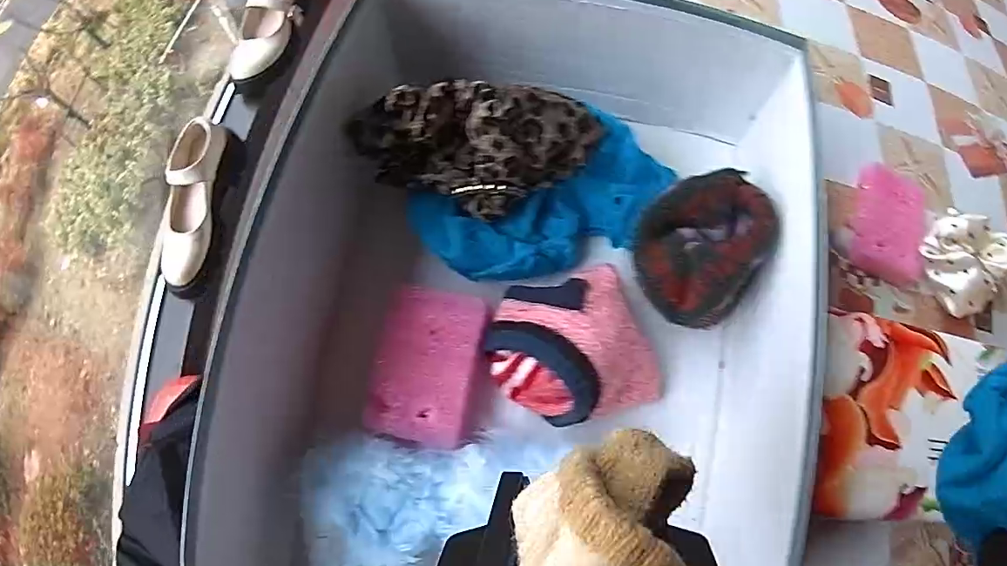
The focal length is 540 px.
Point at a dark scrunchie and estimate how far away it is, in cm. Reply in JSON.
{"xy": [709, 247], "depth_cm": 20.2}
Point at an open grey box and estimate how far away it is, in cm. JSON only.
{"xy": [796, 49], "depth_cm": 20.0}
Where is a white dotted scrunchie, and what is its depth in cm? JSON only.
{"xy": [971, 271], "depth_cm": 24.2}
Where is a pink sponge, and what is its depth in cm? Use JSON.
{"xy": [884, 221], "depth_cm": 26.9}
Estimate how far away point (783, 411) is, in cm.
18.5
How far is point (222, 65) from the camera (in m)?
1.54
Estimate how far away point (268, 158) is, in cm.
71.3
